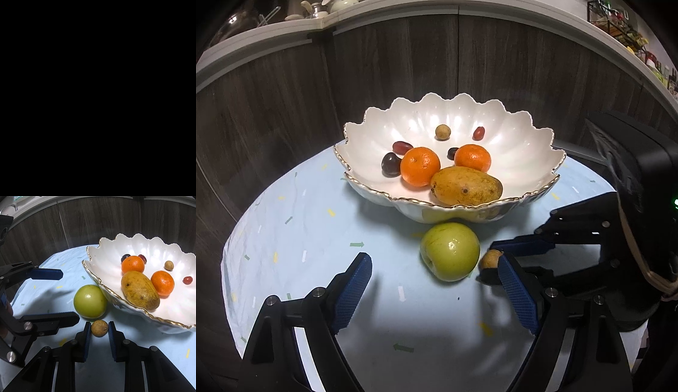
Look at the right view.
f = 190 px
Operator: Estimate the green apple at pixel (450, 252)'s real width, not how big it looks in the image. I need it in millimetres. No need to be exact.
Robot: The real width of the green apple at pixel (450, 252) is roughly 46 mm.
